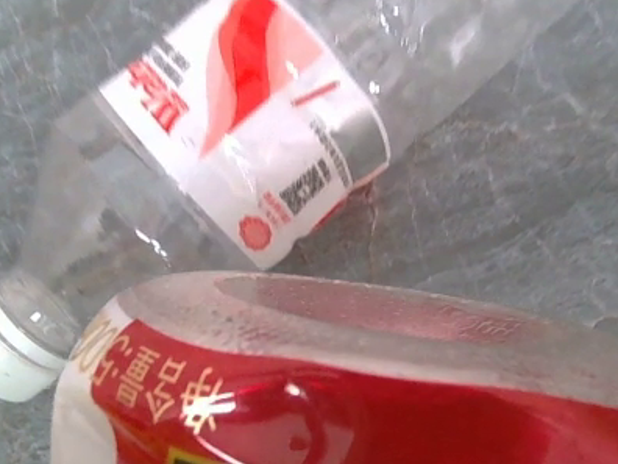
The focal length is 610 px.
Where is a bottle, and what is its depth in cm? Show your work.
Pixel: (336, 49)
Edges: (200, 6), (349, 190)
Apparent size = √((349 - 200)² + (190 - 6)²) = 237 px
Real size ≈ 5.8 cm
Distance from the camera = focal length · real size / apparent size = 610 · 5.8 / 237 = 14.9 cm
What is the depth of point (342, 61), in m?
0.141
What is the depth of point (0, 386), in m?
0.153
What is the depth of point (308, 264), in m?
0.194
